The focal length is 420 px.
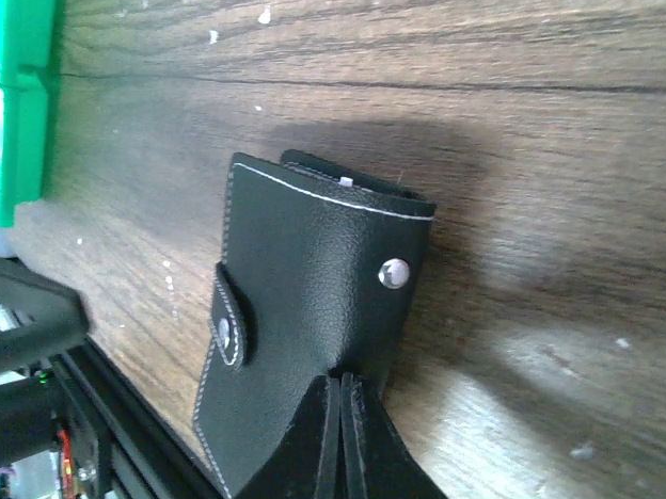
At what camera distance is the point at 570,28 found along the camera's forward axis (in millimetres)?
82

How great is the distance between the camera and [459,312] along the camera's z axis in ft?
0.342

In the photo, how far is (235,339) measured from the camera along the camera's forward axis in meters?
0.120

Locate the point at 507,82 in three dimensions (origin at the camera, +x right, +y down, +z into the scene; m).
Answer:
(0.039, -0.037, 0.091)

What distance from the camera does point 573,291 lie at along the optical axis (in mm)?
86

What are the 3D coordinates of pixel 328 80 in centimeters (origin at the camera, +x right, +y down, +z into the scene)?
(-0.1, -5.2, 12.7)

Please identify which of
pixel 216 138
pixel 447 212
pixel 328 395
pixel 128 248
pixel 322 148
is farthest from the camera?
pixel 128 248

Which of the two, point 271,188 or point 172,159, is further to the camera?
point 172,159

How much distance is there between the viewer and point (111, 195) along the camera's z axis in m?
0.256

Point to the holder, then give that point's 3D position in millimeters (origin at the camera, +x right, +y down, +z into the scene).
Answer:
(304, 305), at (-7, 13, 100)

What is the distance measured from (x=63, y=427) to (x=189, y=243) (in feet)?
0.840

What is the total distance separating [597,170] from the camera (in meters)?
0.081

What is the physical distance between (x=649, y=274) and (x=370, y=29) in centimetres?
9.0

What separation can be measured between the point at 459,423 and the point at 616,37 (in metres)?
0.092

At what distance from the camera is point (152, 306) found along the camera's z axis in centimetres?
23.0

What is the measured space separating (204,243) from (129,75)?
112 mm

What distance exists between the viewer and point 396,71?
0.111 meters

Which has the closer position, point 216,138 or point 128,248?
point 216,138
